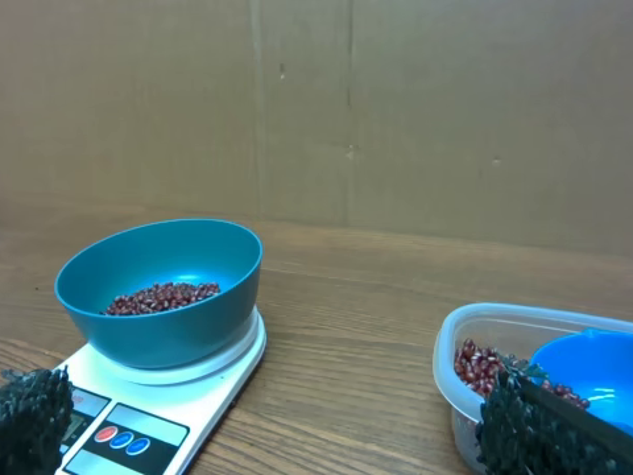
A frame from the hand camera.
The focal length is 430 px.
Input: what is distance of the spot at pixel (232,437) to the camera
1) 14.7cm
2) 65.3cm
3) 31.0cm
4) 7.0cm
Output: 3
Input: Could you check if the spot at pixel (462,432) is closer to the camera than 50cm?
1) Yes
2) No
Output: 1
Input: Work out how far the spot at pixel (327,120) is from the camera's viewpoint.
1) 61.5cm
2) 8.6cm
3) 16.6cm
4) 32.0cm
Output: 1
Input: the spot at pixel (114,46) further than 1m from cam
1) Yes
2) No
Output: 2
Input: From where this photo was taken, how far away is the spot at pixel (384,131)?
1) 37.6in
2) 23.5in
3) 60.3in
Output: 2
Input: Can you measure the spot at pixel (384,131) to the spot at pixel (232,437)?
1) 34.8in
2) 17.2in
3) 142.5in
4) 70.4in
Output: 2
